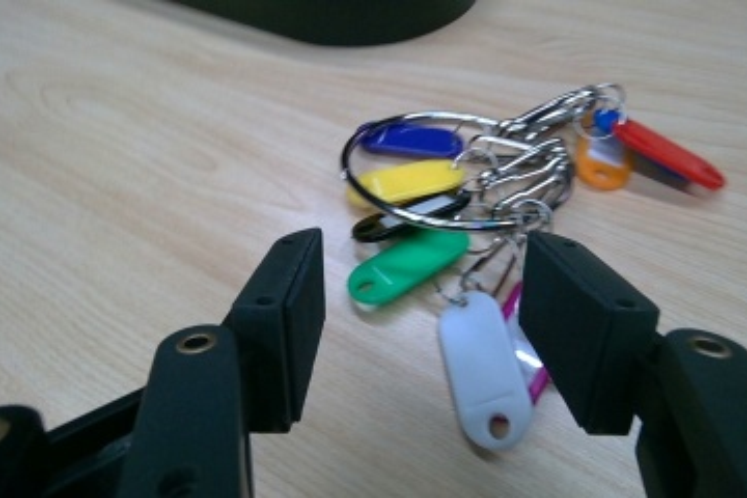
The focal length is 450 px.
Prompt: Starting a slow upward pan at the bottom of the picture, which would a viewer see before the other: the white tag at x=490, y=393 or the green tag at x=411, y=262?
Response: The white tag.

Prompt: After mirroring the image left-to-right, is the white tag at x=490, y=393 on the right or left side?
Response: Left.

Prompt: Scanning the photo bottom row first and moving up, which gets encountered later, the white tag at x=490, y=393 or the green tag at x=411, y=262?
Response: The green tag.

